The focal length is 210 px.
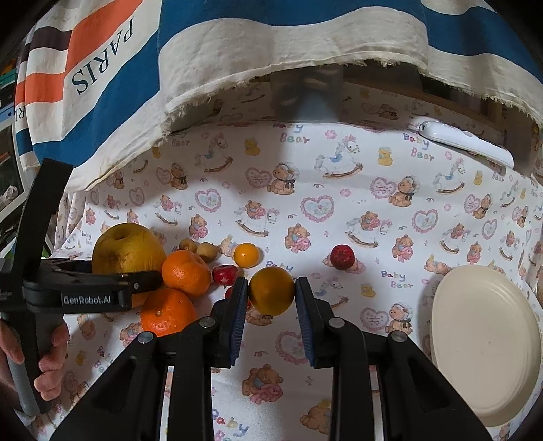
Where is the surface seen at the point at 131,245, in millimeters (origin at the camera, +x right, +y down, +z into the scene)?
(-129, 15, 160)

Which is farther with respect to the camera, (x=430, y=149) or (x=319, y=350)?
(x=430, y=149)

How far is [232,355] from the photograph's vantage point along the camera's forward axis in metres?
0.064

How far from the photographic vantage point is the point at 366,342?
66 mm

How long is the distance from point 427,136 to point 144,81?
27.5cm

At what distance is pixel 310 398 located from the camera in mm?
110

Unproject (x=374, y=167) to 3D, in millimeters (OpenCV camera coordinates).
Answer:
(100, -59, 178)

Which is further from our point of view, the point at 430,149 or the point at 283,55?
the point at 430,149

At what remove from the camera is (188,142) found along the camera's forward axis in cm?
20.8

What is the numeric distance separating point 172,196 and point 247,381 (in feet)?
0.774

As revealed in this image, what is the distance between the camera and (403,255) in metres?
0.214

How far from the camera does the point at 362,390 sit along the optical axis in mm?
41

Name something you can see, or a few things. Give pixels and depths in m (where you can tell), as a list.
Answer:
- cream plate (485,343)
- small red fruit (224,274): 0.194 m
- dark red fruit (343,256): 0.208 m
- small yellow-orange round fruit (271,291): 0.112 m

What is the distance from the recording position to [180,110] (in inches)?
3.75

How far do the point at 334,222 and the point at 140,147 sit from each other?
8.52 inches

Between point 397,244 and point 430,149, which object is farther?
point 397,244

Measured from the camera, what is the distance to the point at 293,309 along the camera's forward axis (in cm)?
18.0

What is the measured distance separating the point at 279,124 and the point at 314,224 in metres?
0.115
